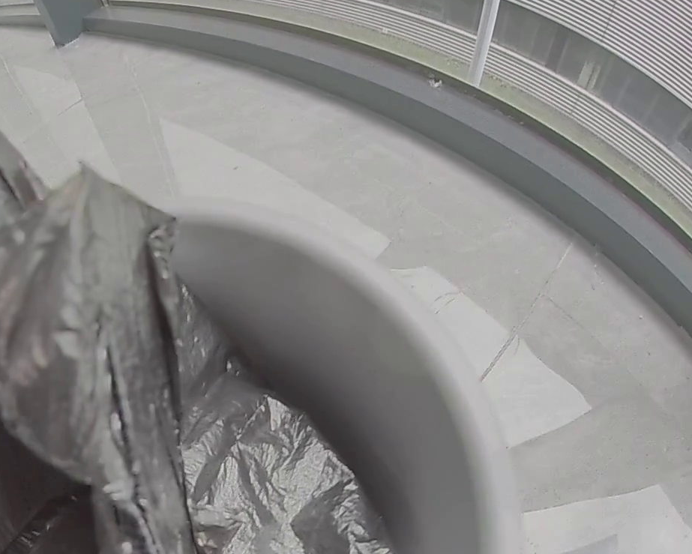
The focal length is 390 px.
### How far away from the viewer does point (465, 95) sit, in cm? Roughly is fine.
The camera is 53 cm from point (465, 95).

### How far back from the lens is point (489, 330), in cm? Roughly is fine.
Point (489, 330) sits about 38 cm away.

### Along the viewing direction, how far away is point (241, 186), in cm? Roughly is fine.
The depth is 47 cm.

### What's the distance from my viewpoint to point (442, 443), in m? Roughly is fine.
0.11 m or so.

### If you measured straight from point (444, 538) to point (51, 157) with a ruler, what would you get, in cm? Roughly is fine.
approx 70 cm

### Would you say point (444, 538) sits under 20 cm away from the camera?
yep

